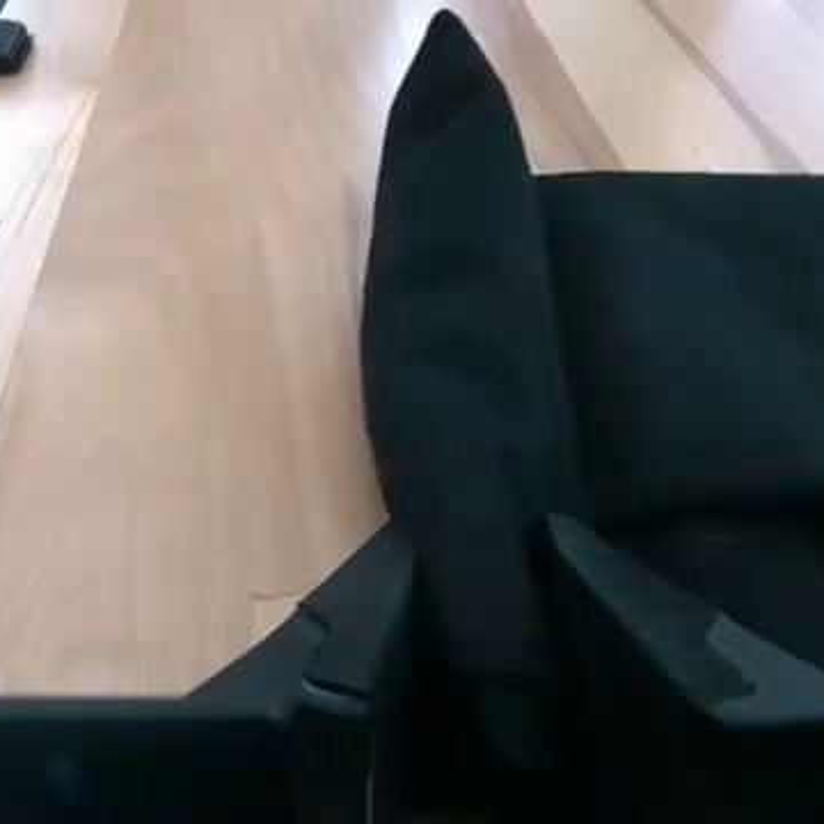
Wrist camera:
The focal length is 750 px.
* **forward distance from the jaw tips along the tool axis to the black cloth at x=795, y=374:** 2.4 cm
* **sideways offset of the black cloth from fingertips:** 5.4 cm to the right
